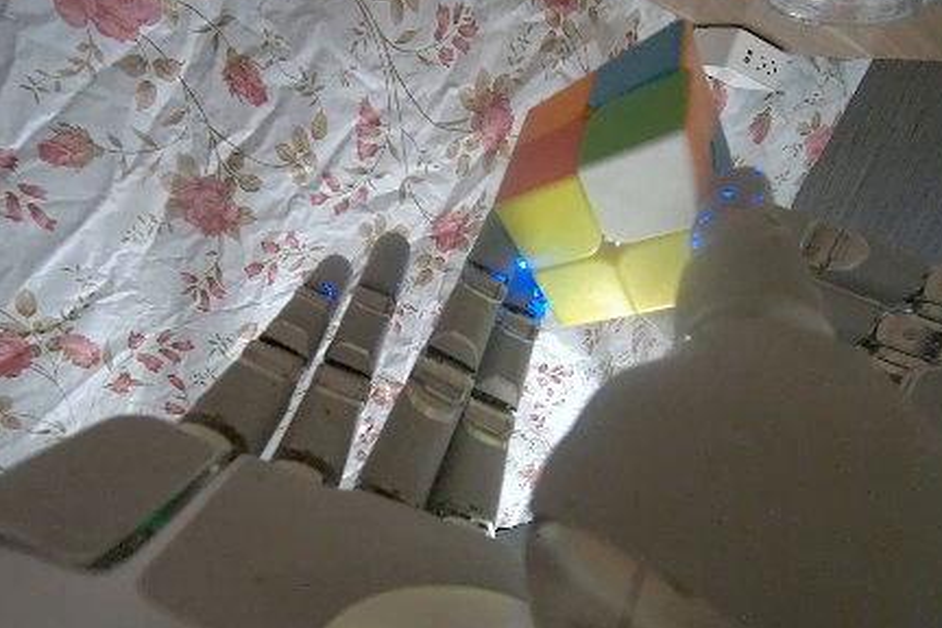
(1) To pick up the block seen at (x=581, y=284), how wide is it across (cm)?
Solution: 2.0
(2) What's the distance to the block seen at (x=581, y=284) from the camera position (cm)?
Solution: 14.0
